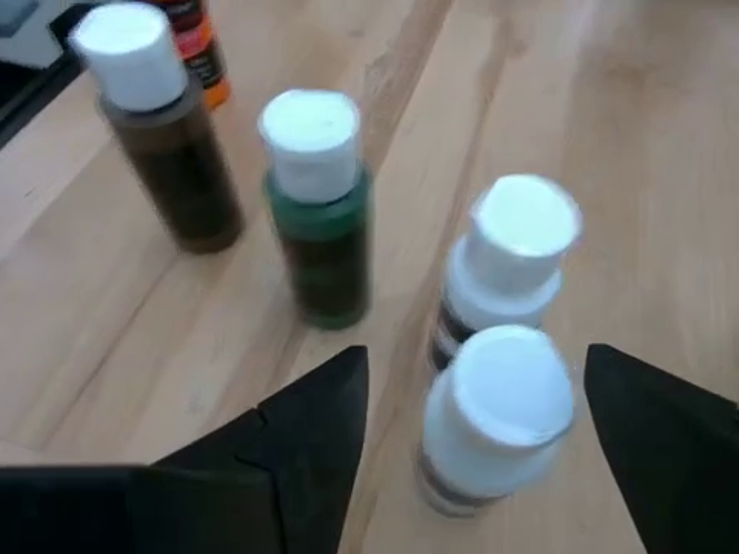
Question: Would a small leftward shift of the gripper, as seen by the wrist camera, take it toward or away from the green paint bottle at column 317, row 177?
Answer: toward

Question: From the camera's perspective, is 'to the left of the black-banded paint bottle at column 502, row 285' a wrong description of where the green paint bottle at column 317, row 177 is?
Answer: no

